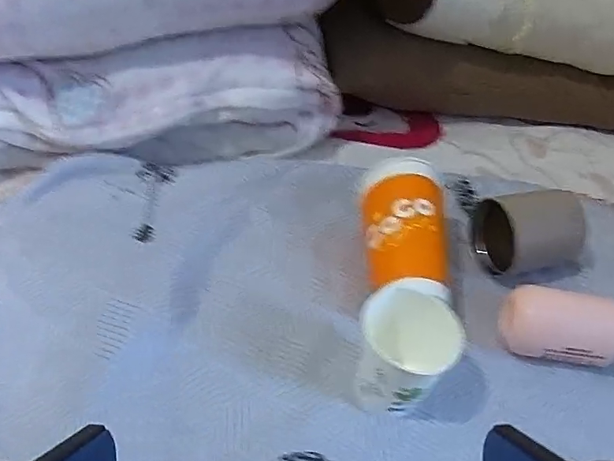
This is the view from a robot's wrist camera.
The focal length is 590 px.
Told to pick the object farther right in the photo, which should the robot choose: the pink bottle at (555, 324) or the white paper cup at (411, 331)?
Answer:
the pink bottle
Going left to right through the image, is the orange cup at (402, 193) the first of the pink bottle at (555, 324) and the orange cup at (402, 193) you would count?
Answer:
yes
